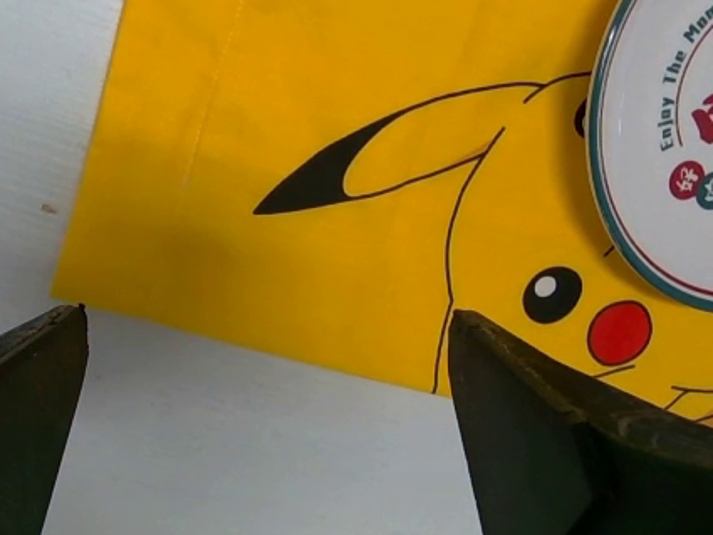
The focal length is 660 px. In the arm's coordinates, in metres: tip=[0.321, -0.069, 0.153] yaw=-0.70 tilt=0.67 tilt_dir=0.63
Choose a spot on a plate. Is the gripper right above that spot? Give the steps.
Plate: at (712, 106)
Spot straight below the gripper: (218, 213)
Gap right in the picture ≈ 0.225 m
Gap up in the picture ≈ 0.045 m
Picture right, in the arm's axes = (cos(yaw), sin(yaw)) = (cos(-0.70), sin(-0.70)) = (0.765, -0.644)
Picture up, in the arm's axes = (-sin(yaw), cos(yaw)) = (0.644, 0.765)
Move = gap right × picture right + gap up × picture up = 0.225 × (0.765, -0.644) + 0.045 × (0.644, 0.765) = (0.201, -0.110) m
Goal = tip + move = (0.321, -0.069) + (0.201, -0.110) = (0.522, -0.179) m
Length of the move = √(0.201² + (-0.110)²) = 0.229 m
Lined up (within 0.02 m)? 0.229 ≥ 0.02, so no
